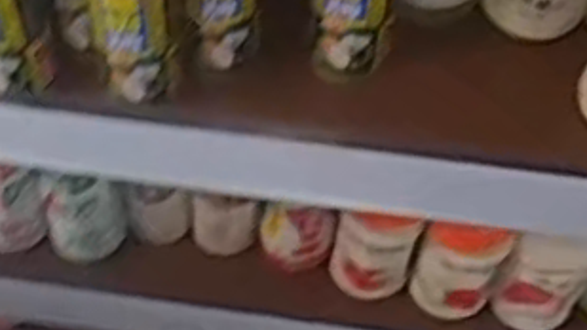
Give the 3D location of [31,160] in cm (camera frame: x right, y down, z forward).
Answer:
(-16.8, -0.3, 70.2)

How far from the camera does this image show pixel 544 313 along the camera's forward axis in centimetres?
91.5

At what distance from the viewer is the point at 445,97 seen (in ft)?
2.314

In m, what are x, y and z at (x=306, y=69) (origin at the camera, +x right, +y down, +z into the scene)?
(0.008, -0.060, 0.700)

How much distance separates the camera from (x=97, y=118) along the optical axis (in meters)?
0.689

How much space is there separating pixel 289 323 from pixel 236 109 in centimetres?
32.0

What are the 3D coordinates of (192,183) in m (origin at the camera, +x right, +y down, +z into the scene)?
(-0.064, 0.011, 0.707)

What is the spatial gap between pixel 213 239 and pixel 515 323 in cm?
25.8

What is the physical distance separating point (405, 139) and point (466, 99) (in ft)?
0.146

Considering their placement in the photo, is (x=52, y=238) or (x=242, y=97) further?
(x=52, y=238)

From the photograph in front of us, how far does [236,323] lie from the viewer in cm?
96.3

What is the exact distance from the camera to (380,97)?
2.305 feet

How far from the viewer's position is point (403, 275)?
91.9 cm

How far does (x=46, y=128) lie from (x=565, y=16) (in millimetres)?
326

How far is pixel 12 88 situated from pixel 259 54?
0.505ft

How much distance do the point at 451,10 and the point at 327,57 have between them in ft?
0.280

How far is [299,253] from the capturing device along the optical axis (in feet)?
3.050

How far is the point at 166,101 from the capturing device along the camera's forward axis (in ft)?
2.245

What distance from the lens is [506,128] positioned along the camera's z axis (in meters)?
0.700

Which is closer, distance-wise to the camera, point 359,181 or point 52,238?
point 359,181
